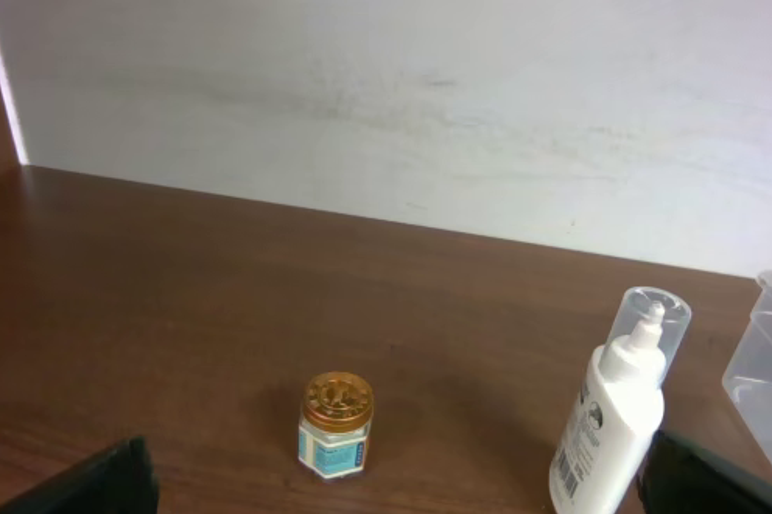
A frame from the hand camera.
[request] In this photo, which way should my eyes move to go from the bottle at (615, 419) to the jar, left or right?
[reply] Left
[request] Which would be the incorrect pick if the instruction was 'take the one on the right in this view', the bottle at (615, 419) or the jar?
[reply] The jar
